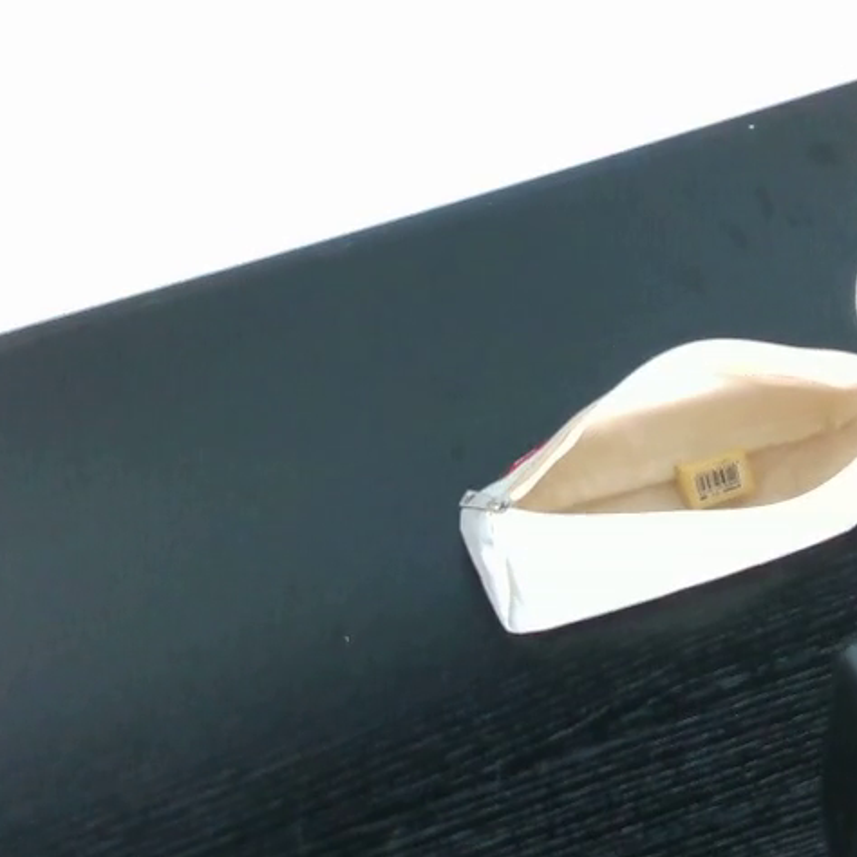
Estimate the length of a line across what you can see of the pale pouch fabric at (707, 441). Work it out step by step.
Physical size ≈ 9.6 cm
Opposite edges: (670, 351), (759, 563)
Apparent size = √((759 − 670)² + (563 − 351)²) = 230 px
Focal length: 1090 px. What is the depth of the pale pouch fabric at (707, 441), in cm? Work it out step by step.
Distance = focal length × physical size / apparent size = 1090 × 9.6 / 230 = 45.5 cm
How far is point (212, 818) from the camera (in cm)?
48.3
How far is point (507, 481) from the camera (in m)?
0.449
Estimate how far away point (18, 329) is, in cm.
57.6
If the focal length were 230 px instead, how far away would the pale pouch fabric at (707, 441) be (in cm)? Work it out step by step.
Distance = focal length × physical size / apparent size = 230 × 9.6 / 230 = 9.6 cm
